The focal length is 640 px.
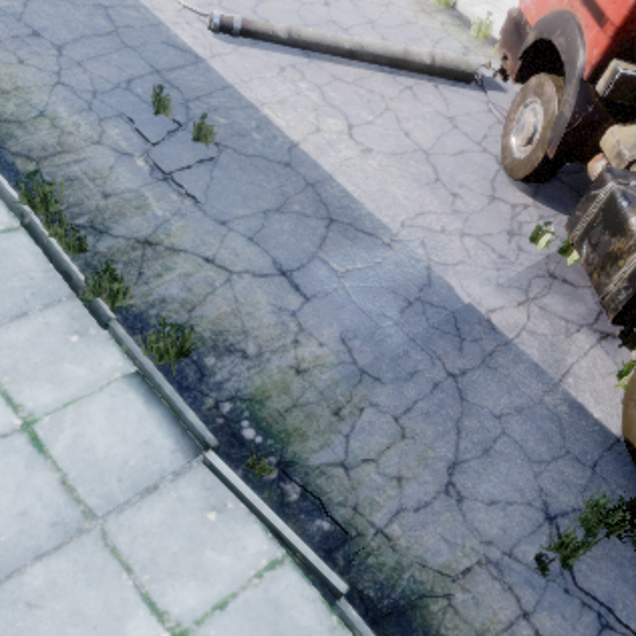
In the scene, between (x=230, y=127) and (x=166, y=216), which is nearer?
(x=166, y=216)

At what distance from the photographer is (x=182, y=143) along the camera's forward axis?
25.0 feet

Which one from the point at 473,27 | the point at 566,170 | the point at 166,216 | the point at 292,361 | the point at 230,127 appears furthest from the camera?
the point at 473,27

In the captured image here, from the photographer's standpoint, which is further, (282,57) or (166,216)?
(282,57)

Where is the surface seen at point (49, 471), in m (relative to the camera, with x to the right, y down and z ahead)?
(-1.99, 1.16, 4.70)

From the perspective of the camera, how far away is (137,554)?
4.44 meters

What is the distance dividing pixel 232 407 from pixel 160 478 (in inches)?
35.7

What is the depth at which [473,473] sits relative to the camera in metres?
5.57

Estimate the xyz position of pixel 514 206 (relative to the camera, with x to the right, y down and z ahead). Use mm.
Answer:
(2541, -1392, 8487)

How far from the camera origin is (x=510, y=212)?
8.38 m

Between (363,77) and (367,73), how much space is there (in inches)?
6.1

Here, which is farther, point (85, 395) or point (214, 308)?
point (214, 308)

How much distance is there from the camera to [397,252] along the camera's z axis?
7.33 m

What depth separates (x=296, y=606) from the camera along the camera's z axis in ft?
14.6

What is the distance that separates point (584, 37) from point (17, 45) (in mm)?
6591

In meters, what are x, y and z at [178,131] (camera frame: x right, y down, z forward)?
(-1.63, -2.13, 7.82)

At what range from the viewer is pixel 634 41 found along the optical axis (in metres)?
6.99

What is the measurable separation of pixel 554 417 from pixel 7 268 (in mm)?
5317

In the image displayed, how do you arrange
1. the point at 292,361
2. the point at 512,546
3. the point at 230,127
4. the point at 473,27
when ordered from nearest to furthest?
1. the point at 512,546
2. the point at 292,361
3. the point at 230,127
4. the point at 473,27

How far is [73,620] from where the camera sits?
4.06 meters

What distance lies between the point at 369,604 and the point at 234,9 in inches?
348

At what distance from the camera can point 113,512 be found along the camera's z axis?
4.60m

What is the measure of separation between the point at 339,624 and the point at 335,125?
6347 mm
